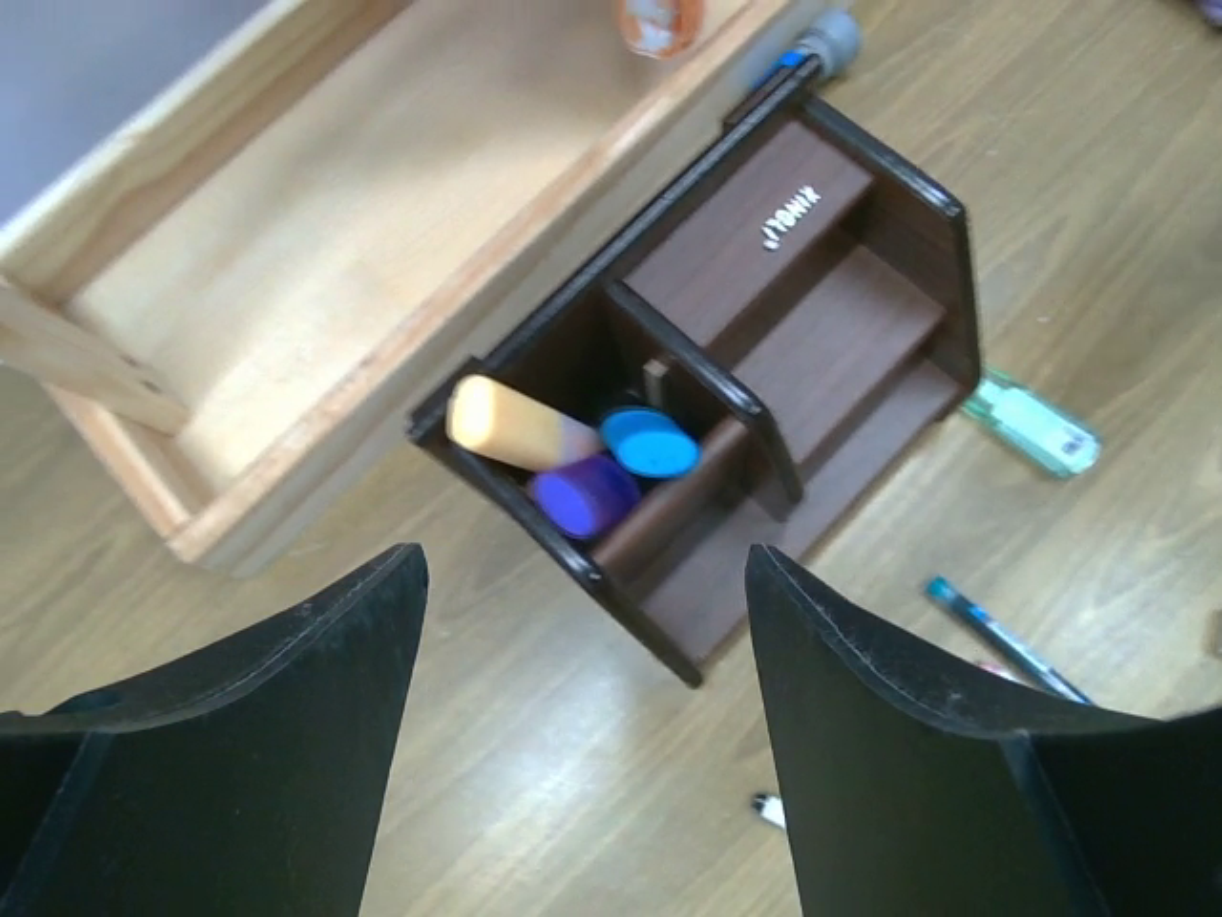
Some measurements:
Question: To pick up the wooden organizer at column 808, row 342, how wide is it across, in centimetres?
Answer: Looks like 18.4 centimetres.

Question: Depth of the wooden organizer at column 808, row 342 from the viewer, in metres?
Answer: The depth is 0.298 metres.

